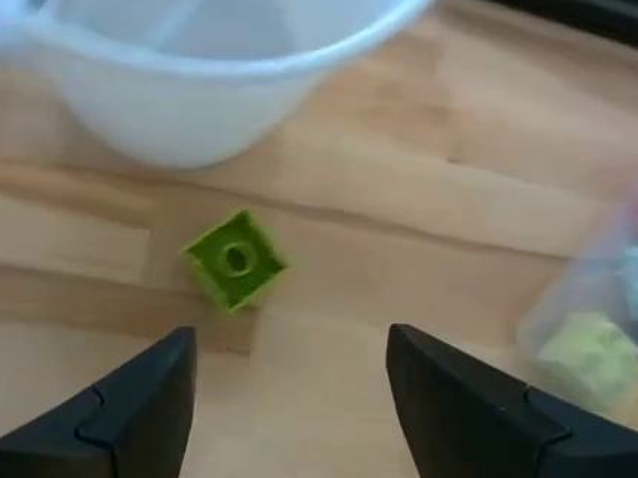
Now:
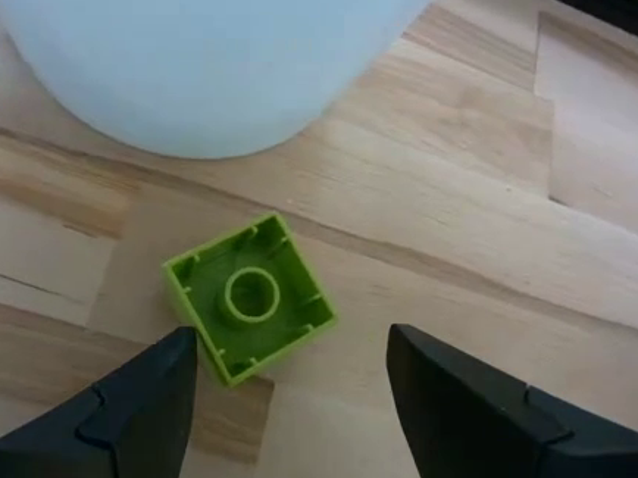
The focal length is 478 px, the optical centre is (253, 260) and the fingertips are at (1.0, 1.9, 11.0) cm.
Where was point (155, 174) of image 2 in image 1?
[168, 182]
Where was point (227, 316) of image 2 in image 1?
[224, 274]
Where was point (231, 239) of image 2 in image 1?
[220, 227]
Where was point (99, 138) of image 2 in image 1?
[129, 163]
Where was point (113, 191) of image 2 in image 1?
[143, 197]
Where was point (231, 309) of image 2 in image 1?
[226, 269]
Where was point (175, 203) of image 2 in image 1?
[184, 200]
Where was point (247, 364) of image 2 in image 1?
[239, 299]
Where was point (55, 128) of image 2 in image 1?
[99, 159]
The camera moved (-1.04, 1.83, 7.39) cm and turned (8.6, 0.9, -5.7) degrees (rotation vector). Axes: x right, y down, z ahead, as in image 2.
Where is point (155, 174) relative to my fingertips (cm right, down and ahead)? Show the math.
Match in image 1: (168, 182)
Lens distortion: small
Without the rotation = (168, 182) rotated by (-8.6, -0.9, 5.7) degrees = (166, 246)
Disparity in y = 246 − 174 = 72 px
Pixels from centre = 246 − 260 = -14 px
Depth = (focal length × move down − pixels from centre × move ahead) / disparity = (478 × 1.83 − (-14) × 7.39) / 72 = (874.74 − (-103.46)) / 72 = 978.2 / 72 = 13.6 cm
Right of the camera = (x − centre x) × depth / focal length = (155 − 253) × 13.6 / 478 = -2.8 cm
Down from the camera = (y − centre y) × depth / focal length = (174 − 260) × 13.6 / 478 = -2.4 cm
Offset = (right, down, depth) − fingertips = (-2.8, -2.4, 13.6) − (1.0, 1.9, 11.0) = (-3.8, -4.3, 2.6) cm
Between the fingers? no
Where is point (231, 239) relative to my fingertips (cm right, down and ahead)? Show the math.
Match in image 1: (220, 227)
Lens distortion: small
Without the rotation = (220, 227) rotated by (-8.6, -0.9, 5.7) degrees = (212, 295)
Disparity in y = 295 − 239 = 56 px
Pixels from centre = 295 − 260 = 35 px
Depth = (focal length × move down − pixels from centre × move ahead) / disparity = (478 × 1.83 − 35 × 7.39) / 56 = (874.74 − 258.65) / 56 = 616.09 / 56 = 11.0 cm
Right of the camera = (x − centre x) × depth / focal length = (231 − 253) × 11.0 / 478 = -0.5 cm
Down from the camera = (y − centre y) × depth / focal length = (239 − 260) × 11.0 / 478 = -0.5 cm
Offset = (right, down, depth) − fingertips = (-0.5, -0.5, 11.0) − (1.0, 1.9, 11.0) = (-1.5, -2.4, 0.0) cm
Between the fingers? no
